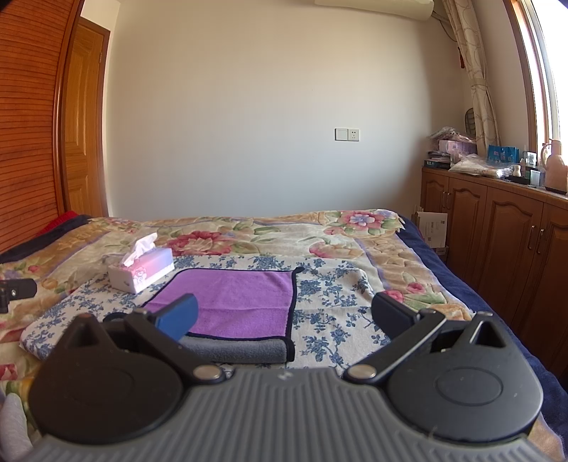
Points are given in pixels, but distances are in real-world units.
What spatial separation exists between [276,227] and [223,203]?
945 mm

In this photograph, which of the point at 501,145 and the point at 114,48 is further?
the point at 114,48

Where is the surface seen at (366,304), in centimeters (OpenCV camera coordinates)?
(14.7, 12.9, 45.1)

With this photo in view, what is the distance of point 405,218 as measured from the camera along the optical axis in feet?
3.35

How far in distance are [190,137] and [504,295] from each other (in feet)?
6.84

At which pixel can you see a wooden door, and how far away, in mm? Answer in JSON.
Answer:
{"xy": [83, 124], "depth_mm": 1397}

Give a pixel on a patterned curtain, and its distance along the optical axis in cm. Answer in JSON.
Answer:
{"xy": [472, 71], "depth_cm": 111.1}

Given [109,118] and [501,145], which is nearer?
[501,145]

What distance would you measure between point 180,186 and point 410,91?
5.941 feet

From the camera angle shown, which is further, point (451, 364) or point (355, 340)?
point (355, 340)

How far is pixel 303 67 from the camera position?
1530 millimetres

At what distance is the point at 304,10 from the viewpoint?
4.541 ft

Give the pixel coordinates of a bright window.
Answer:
(547, 71)

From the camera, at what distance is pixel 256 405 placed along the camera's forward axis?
4.6cm

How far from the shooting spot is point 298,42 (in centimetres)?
147.4

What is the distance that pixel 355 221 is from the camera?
100.6 cm

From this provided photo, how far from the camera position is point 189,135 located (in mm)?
1678

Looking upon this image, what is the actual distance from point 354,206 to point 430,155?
682mm

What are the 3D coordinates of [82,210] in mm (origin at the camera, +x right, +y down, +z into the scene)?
(-1489, -162, 1493)

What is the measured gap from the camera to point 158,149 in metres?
1.71
